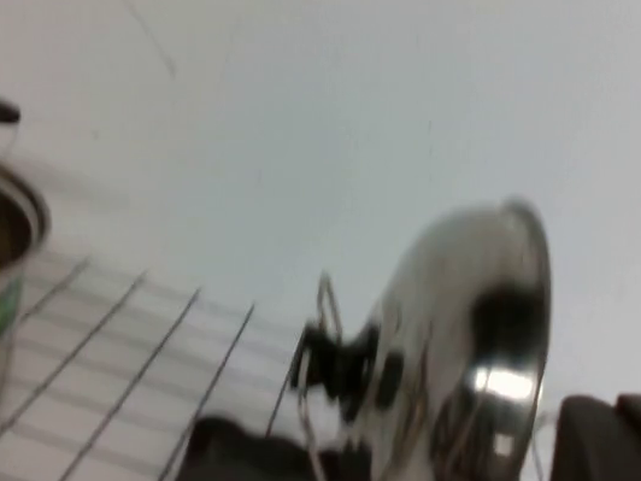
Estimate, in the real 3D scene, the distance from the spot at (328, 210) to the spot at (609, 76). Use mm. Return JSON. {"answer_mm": 214}
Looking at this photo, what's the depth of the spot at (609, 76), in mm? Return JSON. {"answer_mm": 480}
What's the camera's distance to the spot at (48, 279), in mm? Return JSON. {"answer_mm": 582}
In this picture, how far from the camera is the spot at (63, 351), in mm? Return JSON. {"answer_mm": 508}
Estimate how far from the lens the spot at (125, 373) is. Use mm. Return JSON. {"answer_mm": 507}
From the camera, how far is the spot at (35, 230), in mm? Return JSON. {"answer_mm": 391}
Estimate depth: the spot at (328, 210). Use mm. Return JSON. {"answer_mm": 557}
